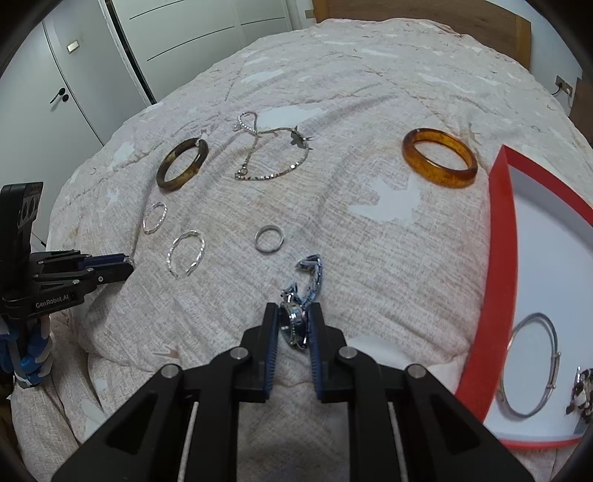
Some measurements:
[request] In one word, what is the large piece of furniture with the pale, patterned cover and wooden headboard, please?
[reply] Bed
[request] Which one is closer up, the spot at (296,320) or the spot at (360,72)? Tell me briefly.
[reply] The spot at (296,320), I think.
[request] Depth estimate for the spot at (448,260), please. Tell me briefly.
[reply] I'd say 0.118 metres.
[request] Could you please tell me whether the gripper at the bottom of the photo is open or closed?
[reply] Mostly closed, holding something
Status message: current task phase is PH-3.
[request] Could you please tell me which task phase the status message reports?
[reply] The status message reports task phase PH-3.
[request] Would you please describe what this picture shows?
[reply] Robot grippers are at work over a bed with a pale cover, where bracelets, rings and other jewellery are spread out beside a red-rimmed box with a white inside.
